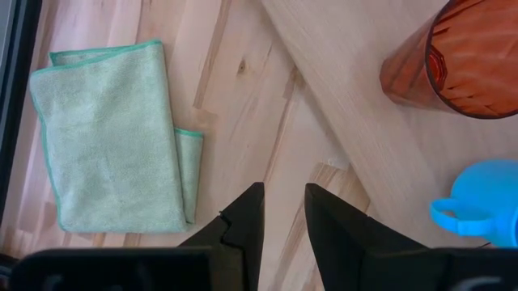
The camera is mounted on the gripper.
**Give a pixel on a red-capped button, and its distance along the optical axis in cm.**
red-capped button not visible

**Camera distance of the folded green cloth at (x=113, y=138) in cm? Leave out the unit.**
34.2

